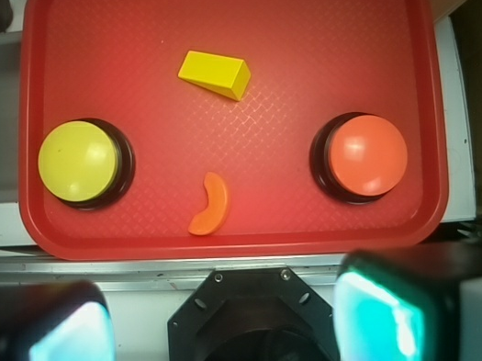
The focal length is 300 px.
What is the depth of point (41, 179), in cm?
28.3
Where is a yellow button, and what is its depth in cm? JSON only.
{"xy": [79, 160], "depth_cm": 25.1}
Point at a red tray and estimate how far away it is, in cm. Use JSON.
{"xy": [314, 75], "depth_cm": 29.4}
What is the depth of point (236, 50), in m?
0.295
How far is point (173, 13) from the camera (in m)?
0.296
